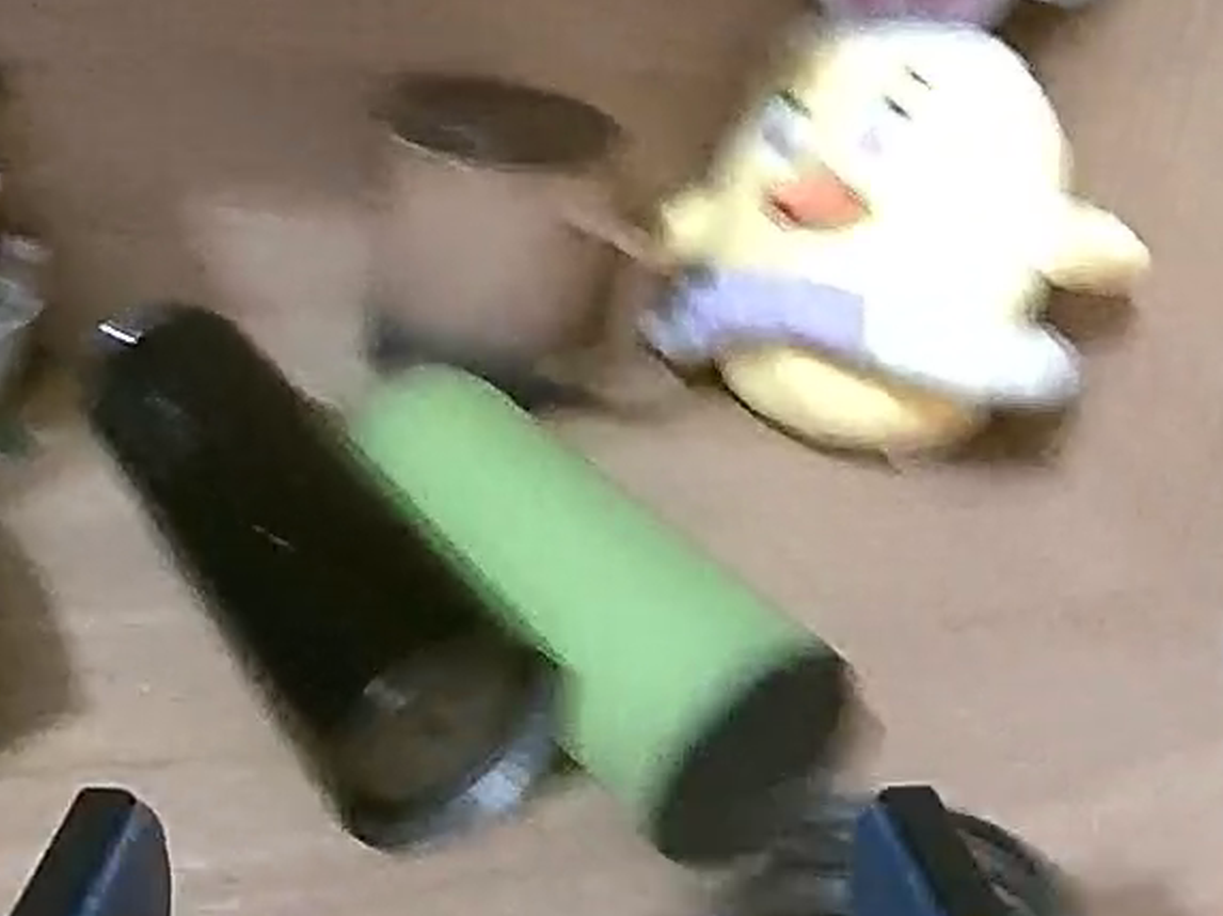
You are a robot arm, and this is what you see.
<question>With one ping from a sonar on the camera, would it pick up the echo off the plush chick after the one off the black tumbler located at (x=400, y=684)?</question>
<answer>yes</answer>
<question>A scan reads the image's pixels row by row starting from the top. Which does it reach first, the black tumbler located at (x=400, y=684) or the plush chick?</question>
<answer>the plush chick</answer>
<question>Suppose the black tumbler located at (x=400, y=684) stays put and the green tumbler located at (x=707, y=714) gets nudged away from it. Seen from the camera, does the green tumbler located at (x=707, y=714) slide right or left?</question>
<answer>right</answer>
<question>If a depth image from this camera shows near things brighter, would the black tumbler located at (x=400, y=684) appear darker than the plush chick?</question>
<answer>no</answer>
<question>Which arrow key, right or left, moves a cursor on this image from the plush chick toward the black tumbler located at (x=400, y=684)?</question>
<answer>left</answer>
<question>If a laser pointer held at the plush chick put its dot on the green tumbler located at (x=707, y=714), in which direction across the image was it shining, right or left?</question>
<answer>left</answer>
